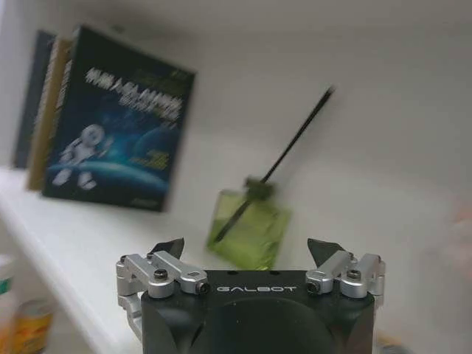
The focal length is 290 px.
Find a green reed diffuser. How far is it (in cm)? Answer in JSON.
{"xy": [249, 225], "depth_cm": 36.6}
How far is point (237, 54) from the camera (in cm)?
45.5
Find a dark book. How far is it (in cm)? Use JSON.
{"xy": [123, 107], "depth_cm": 45.8}
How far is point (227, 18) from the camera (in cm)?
40.8
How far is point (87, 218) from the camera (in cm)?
39.5
